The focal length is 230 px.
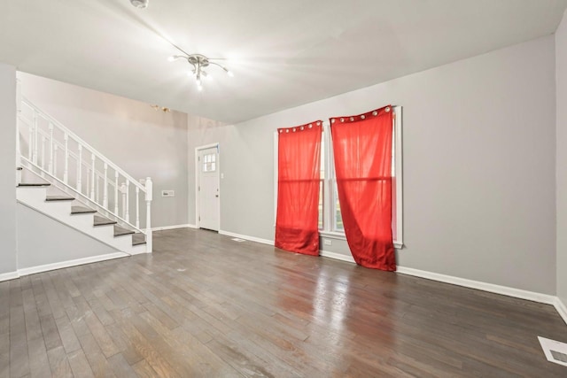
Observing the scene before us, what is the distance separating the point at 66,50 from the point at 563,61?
4779 millimetres

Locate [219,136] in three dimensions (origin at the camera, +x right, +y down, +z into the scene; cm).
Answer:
(-157, -128, 569)

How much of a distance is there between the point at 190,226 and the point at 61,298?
4262 millimetres

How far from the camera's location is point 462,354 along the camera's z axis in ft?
5.08

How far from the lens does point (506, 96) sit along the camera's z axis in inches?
95.0

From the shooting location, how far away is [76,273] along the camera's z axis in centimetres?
303

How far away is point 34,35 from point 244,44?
202cm

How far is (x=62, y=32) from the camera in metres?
2.18

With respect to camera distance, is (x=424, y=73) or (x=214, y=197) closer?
(x=424, y=73)

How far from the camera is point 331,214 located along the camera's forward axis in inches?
149

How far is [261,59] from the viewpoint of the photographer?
265 centimetres

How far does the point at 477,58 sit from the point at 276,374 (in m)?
3.55

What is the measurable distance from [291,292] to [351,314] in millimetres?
680

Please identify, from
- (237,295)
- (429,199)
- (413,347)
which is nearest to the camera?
(413,347)

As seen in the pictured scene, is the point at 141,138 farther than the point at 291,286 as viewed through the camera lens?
Yes

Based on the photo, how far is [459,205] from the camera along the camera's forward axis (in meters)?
2.67

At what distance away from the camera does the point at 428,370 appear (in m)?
1.41

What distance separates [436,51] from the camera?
2484mm

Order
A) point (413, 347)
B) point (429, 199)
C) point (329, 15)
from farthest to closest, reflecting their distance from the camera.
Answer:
point (429, 199) > point (329, 15) > point (413, 347)

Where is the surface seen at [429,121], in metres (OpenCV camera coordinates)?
(1.80, -0.83, 2.87)

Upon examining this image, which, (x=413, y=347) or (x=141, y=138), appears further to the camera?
(x=141, y=138)

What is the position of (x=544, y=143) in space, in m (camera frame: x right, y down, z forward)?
(2.52, -0.44, 2.24)

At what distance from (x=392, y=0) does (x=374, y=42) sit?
53cm
